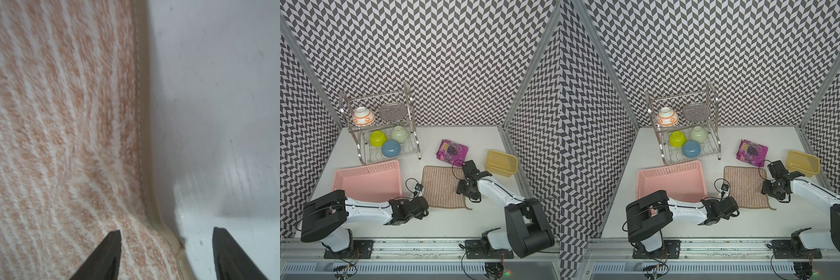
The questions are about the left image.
- 2 cm forward along the gripper axis — would that still leave it short of the dishcloth at (29, 126)?
1. No
2. Yes
- 2
- Which way to the dishcloth at (29, 126) from the tool tip, left or right?
1. left
2. right
- 1
- Which way, up or down in its own camera frame, should the end effector shift to point directly at the dishcloth at (29, 126)?
1. up
2. down
- 1
